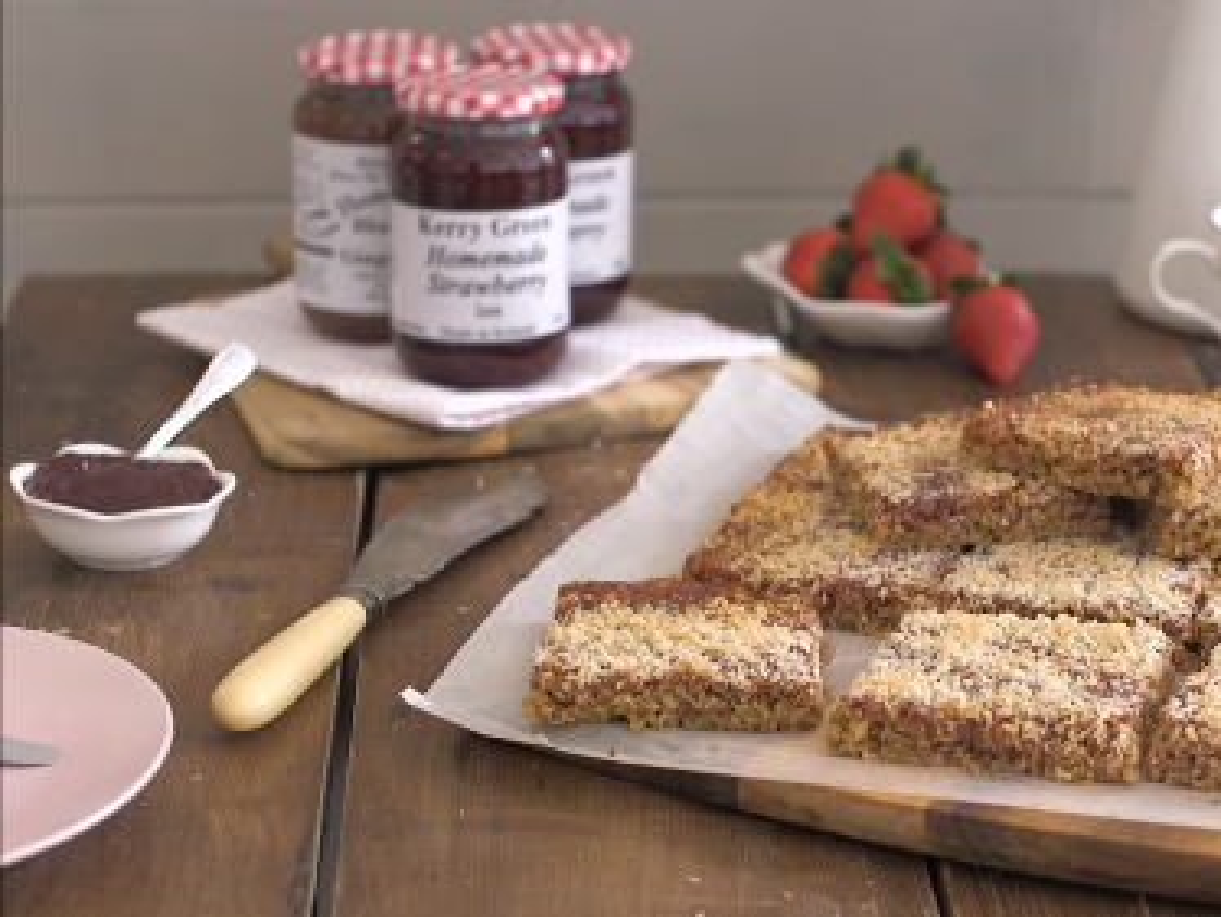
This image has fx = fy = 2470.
1. Before I do anything, I need to know how wide the white bowl of strawberries is.
1: 15.9 in
2: 7.5 in
3: 3.5 in
4: 1.7 in
3
2. Which measures more along its longest side: the red checkered jar lid at 481,93 or the glass jam jar at 481,226?
1: the glass jam jar
2: the red checkered jar lid
1
3. What's the z-distance of the red checkered jar lid at 481,93 from the camera?
1: 76.7 in
2: 38.4 in
3: 306.2 in
4: 153.3 in
2
4. Which one is less deep in the scene, the white bowl of strawberries or the butter knife at 373,589?
1: the white bowl of strawberries
2: the butter knife
2
5. what depth is the glass jam jar at 481,226 at
1: 39.1 in
2: 10.2 in
3: 76.7 in
4: 19.9 in
1
6. Estimate the glass jam jar at 481,226's real width, not how big it looks in the image.
1: 2.8 in
2: 0.8 in
3: 1.5 in
4: 5.3 in
1
